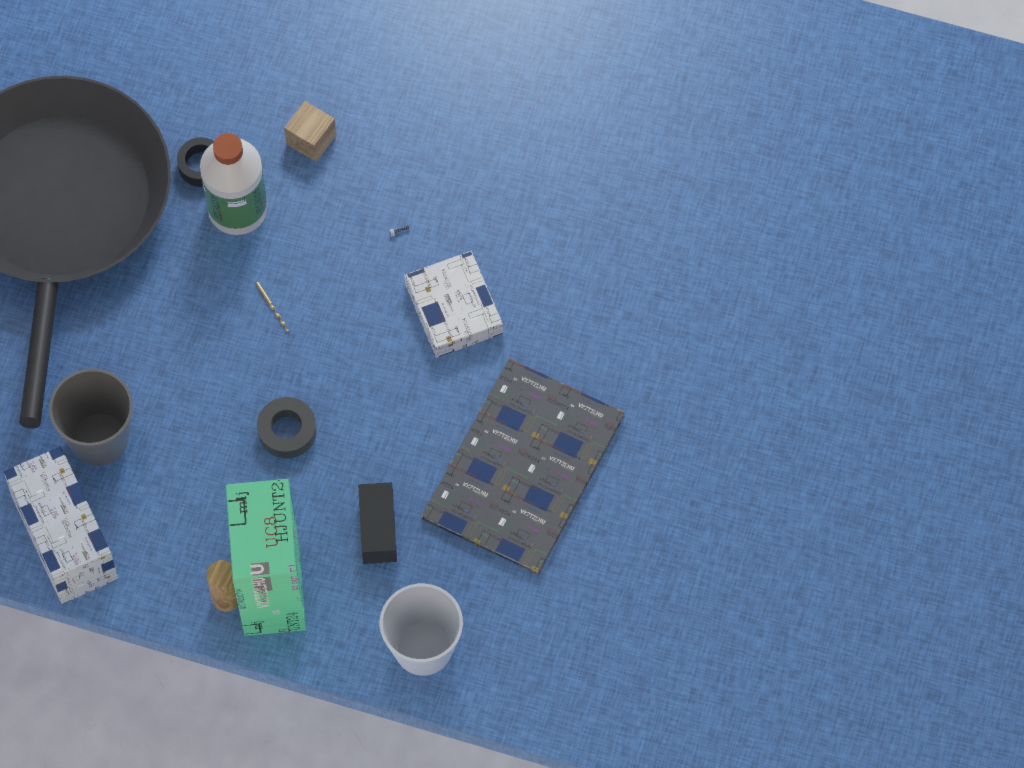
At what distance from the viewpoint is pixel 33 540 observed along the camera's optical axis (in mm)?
4048

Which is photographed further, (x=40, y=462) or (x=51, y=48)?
(x=51, y=48)

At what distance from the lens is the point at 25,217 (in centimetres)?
422.3

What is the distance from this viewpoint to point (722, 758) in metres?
3.988

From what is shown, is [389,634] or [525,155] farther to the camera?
[525,155]

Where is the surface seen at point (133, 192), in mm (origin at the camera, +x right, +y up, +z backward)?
(-398, 202, -4234)

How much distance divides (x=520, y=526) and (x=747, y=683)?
0.280 meters

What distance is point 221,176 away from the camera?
13.500 ft

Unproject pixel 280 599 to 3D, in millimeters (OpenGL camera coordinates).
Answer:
(-228, -212, -3956)

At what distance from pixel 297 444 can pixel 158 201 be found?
30.9 centimetres

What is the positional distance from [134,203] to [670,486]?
2.112ft

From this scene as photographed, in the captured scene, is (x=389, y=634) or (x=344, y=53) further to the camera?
(x=344, y=53)

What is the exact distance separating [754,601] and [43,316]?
2.570 feet

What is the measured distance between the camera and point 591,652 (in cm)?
403.3

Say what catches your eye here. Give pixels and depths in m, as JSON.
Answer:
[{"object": "cup", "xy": [93, 415], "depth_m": 4.134}]

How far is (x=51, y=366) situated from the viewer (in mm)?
4161

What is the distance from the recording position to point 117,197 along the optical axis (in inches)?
166.59

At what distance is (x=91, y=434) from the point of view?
13.537 ft
